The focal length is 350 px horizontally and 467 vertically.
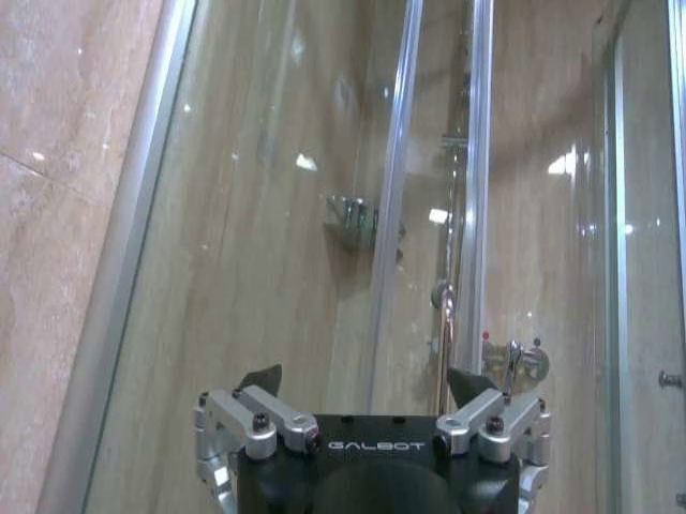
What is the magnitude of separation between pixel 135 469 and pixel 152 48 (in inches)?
18.58

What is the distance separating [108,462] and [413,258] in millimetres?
942

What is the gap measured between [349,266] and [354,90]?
18.52 inches

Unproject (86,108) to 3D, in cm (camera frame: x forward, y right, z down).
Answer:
(46.0, -35.2, -15.4)

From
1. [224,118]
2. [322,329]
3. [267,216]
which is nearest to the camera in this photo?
[224,118]

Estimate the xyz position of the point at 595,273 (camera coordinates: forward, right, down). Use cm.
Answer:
(103.4, 73.7, 2.7)

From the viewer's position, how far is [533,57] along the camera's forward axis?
1.24m

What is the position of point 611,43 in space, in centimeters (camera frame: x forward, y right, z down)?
(101.9, 77.3, -48.4)

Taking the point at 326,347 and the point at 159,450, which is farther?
the point at 326,347

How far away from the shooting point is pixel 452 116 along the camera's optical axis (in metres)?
1.26

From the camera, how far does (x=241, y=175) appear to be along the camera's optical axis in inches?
28.90

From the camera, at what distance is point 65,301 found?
45.0 cm

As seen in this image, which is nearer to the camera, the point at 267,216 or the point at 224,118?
the point at 224,118

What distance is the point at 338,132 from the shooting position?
1.15 metres

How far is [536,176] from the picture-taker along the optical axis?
1.15 m

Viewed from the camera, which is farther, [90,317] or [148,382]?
[148,382]

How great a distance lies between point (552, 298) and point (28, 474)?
1202 mm

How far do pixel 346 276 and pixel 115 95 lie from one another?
84.8 cm

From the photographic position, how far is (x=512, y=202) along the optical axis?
115.2cm

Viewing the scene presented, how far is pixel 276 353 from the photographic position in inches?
34.67

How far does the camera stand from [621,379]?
93.9cm

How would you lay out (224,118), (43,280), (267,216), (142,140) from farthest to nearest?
1. (267,216)
2. (224,118)
3. (142,140)
4. (43,280)

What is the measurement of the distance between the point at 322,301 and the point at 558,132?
89.5 cm
